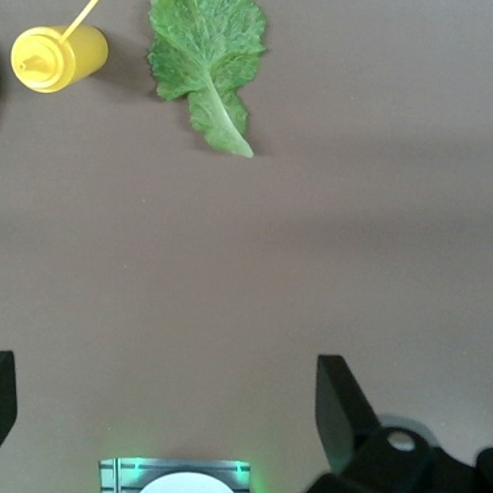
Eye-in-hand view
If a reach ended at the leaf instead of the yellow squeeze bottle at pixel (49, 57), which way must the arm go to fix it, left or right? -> Left
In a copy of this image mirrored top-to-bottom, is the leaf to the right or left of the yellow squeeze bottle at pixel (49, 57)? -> Right
